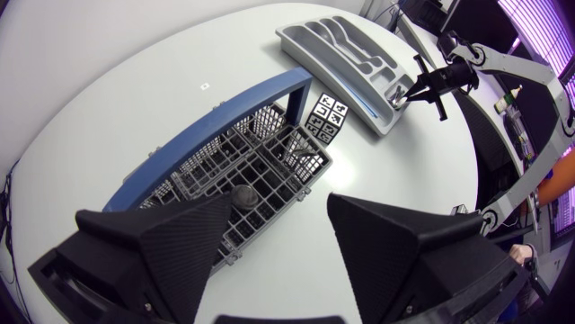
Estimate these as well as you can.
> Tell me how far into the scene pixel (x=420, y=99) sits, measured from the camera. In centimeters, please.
About 37.8 cm.
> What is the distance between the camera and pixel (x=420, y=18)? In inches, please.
Roughly 32.4 in.
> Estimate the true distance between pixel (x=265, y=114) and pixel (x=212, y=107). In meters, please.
Somewhere around 0.180 m.
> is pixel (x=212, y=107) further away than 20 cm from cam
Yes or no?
yes
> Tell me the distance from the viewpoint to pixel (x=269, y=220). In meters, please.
About 0.197 m from the camera.
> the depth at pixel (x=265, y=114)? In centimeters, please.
Pixel (x=265, y=114) sits about 25.6 cm away.
